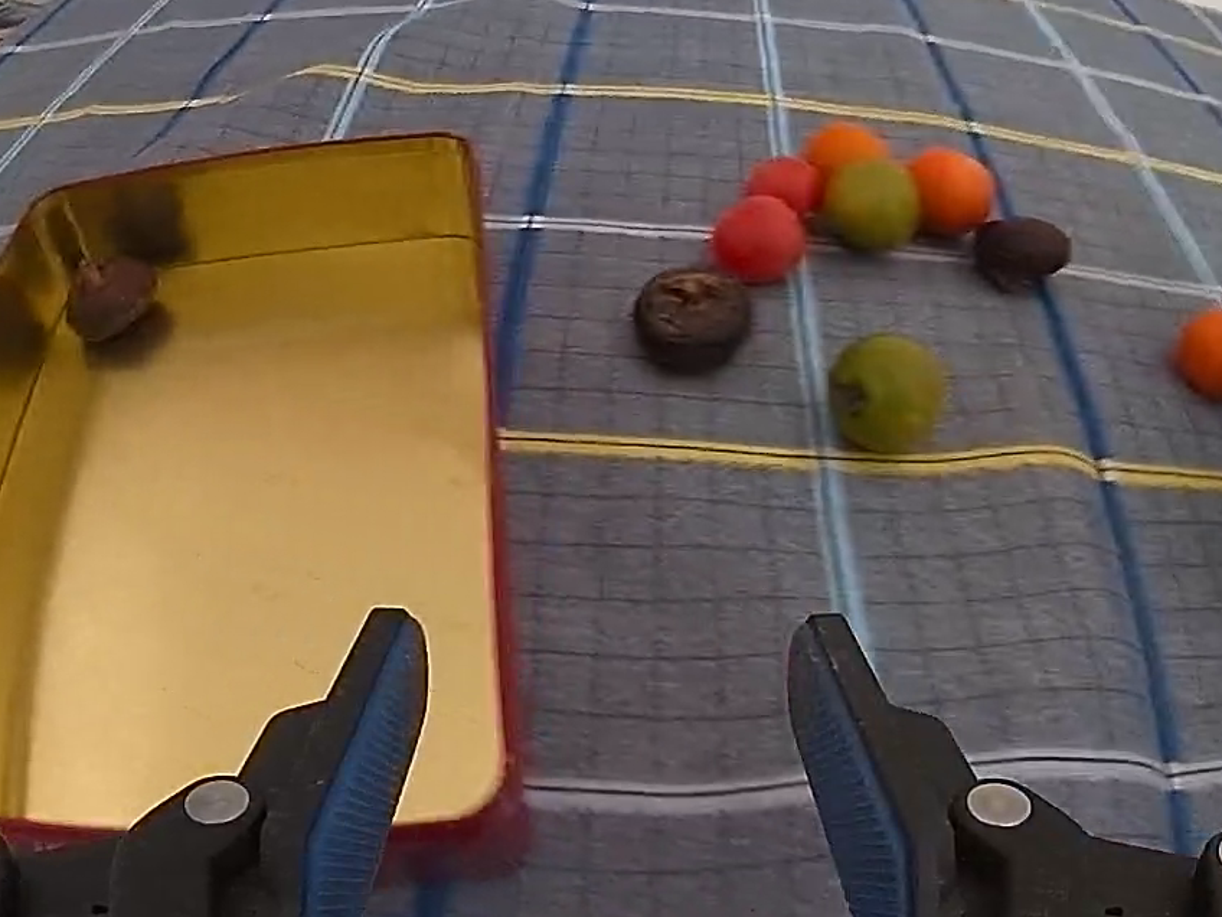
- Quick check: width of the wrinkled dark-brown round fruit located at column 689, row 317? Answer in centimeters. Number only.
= 3.8
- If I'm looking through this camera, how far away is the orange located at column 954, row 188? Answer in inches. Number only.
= 12.7
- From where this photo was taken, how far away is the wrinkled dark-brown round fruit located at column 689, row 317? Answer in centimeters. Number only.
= 28.2
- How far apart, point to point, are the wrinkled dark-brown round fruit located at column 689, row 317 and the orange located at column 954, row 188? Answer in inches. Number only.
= 5.2
